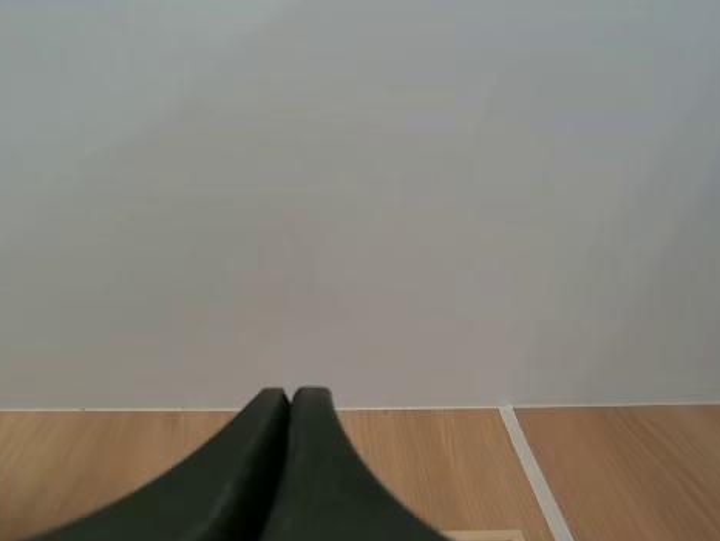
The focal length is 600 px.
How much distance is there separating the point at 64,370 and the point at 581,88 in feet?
1.46

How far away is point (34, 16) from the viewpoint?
365mm

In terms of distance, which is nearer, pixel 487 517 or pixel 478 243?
pixel 487 517

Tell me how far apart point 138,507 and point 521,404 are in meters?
0.48

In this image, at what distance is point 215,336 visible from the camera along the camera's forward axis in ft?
1.56

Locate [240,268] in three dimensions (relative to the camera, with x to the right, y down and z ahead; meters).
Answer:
(-0.089, -0.002, 0.449)

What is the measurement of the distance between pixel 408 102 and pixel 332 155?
6.2cm

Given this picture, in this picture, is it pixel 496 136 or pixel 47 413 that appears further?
pixel 47 413

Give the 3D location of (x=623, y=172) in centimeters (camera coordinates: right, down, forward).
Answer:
(18.6, -6.9, 41.8)

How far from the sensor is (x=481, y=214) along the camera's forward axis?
0.43m

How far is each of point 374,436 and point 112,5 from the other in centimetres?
35.3

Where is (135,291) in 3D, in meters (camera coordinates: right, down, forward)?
(-0.171, 0.016, 0.456)

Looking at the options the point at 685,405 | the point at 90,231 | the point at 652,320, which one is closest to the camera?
the point at 90,231

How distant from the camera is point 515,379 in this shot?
502 mm

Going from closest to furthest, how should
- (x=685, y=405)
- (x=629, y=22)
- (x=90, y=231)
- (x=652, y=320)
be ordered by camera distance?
(x=629, y=22)
(x=90, y=231)
(x=652, y=320)
(x=685, y=405)

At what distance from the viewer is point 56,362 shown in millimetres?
482

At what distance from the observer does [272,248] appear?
0.44m

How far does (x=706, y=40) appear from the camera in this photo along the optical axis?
37.8cm

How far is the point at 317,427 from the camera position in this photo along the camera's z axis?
0.325 ft

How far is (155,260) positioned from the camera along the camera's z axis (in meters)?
0.44

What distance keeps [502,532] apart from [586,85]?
28.7 cm

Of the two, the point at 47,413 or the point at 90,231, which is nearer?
the point at 90,231

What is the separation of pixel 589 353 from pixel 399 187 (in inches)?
8.46
